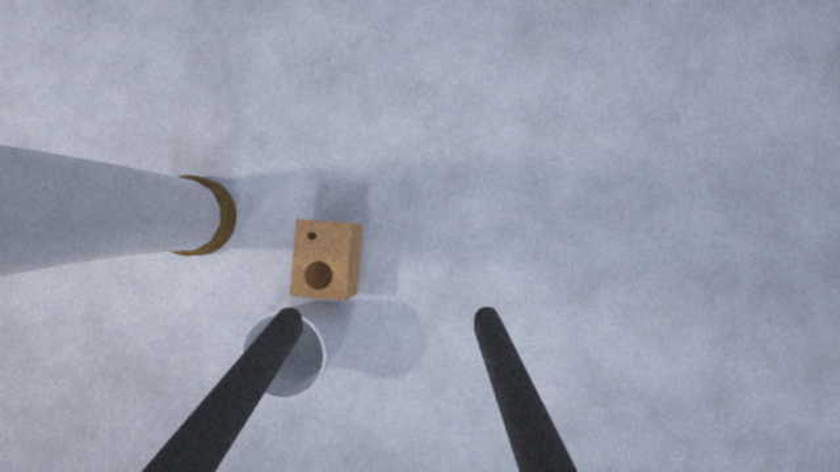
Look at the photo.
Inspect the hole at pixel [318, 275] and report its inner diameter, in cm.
2.9 cm
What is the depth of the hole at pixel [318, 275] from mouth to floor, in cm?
3.1 cm
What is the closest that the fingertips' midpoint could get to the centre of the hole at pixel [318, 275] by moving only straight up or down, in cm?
10.2 cm
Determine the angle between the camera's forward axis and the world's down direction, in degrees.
4°
